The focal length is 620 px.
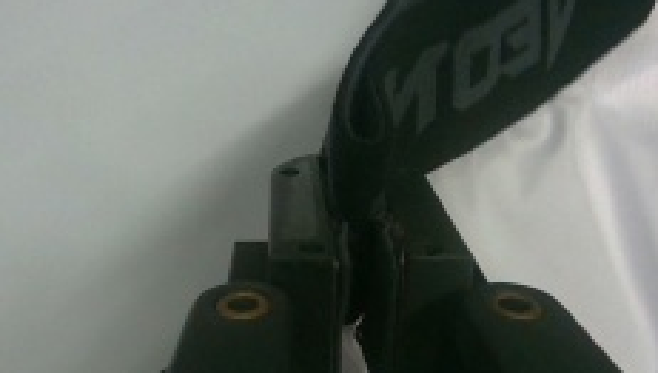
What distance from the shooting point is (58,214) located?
14.1 centimetres

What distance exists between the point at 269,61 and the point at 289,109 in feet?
0.053

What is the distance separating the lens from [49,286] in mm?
133

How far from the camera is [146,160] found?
0.149m

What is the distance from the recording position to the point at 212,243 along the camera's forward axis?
0.462 ft

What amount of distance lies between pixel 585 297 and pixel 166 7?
0.131m

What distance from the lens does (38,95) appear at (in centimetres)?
15.5

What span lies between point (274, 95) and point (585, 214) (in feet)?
0.268

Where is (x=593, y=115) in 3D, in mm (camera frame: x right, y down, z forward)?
(68, -18, 164)

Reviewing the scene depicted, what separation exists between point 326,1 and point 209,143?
5.6cm

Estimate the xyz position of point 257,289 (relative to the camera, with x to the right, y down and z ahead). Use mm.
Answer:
(-9, 13, 76)

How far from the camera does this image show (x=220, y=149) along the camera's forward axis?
0.152 meters

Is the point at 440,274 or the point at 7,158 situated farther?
the point at 7,158

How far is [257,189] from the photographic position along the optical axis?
0.148 meters

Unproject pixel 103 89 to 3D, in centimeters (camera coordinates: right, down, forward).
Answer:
(-5.9, -2.5, 15.7)

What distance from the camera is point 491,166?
155 millimetres

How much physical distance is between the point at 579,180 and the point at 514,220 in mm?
21

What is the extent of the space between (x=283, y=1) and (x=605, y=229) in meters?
0.103

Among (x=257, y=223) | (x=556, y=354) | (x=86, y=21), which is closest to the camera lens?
(x=556, y=354)

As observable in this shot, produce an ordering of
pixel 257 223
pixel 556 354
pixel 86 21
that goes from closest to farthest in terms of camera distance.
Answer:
pixel 556 354 → pixel 257 223 → pixel 86 21

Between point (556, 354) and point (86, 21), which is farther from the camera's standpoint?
point (86, 21)

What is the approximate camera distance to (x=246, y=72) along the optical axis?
0.163 m
